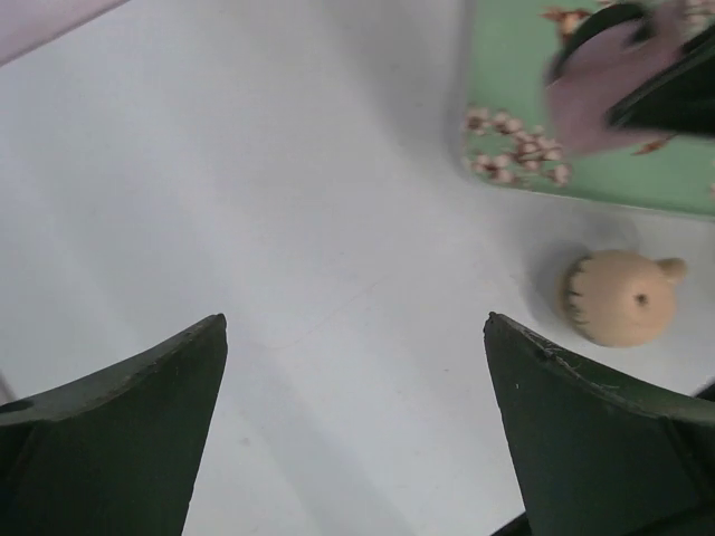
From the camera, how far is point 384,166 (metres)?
0.476 metres

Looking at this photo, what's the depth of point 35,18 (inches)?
17.1 inches

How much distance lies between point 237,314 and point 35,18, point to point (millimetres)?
358 millimetres

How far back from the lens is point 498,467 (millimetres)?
487 millimetres

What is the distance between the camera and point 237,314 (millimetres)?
460 millimetres

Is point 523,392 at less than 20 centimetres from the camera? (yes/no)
yes

